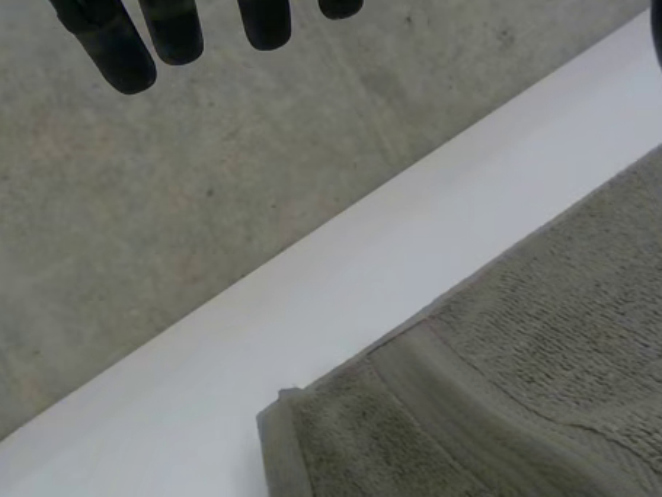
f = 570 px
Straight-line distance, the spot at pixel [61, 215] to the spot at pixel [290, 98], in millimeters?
271
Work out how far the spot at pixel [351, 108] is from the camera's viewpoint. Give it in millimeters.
666
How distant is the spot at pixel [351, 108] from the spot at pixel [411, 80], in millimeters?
85
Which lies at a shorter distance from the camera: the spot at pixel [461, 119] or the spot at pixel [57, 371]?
spot at pixel [57, 371]
